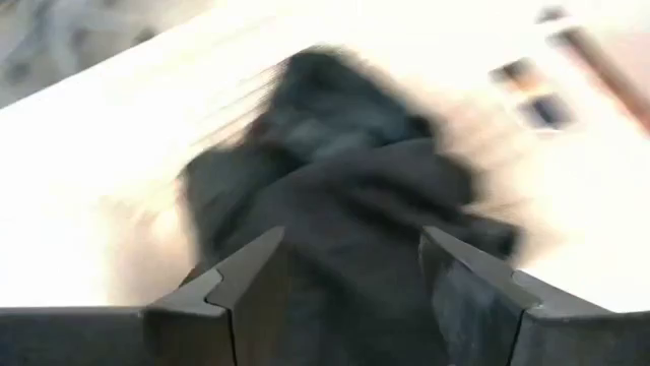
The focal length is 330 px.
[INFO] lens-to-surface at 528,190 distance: 305 millimetres
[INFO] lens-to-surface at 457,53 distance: 332 millimetres
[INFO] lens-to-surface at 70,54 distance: 1495 millimetres
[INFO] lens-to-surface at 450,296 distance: 86 millimetres
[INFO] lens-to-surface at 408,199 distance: 257 millimetres
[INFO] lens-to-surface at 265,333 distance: 83 millimetres
